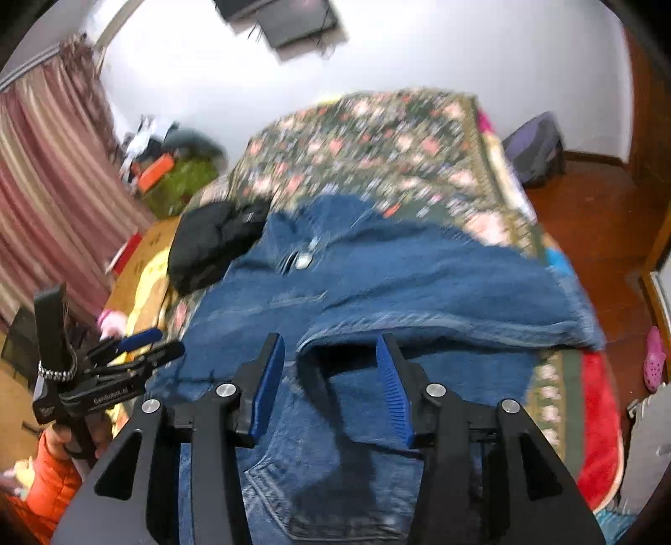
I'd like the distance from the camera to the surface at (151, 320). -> 511 mm
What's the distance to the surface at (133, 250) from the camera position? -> 1071 mm
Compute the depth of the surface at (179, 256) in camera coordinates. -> 512 mm
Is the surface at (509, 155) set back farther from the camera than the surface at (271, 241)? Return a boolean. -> true
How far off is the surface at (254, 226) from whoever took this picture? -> 468 mm
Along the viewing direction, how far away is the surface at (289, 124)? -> 729 mm
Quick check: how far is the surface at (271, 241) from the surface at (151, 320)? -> 398 mm
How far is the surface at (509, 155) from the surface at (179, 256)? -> 1462 mm
